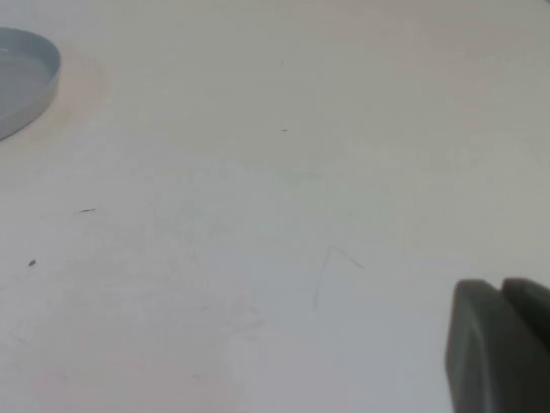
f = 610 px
<question>I want to know how far pixel x=318, y=333 is from the camera.
[A] 20.3cm
[B] 30.1cm</question>
<answer>[B] 30.1cm</answer>
<question>In this picture, how far from the camera is pixel x=481, y=144?
[A] 62.2cm
[B] 42.5cm</question>
<answer>[B] 42.5cm</answer>
<question>Which object, pixel x=342, y=238 or pixel x=156, y=160, has more distance to the camera?
[A] pixel x=156, y=160
[B] pixel x=342, y=238</question>
<answer>[A] pixel x=156, y=160</answer>
<question>Is it the case that pixel x=248, y=149 lies farther from the camera than pixel x=129, y=348?
[A] No
[B] Yes</question>
<answer>[B] Yes</answer>
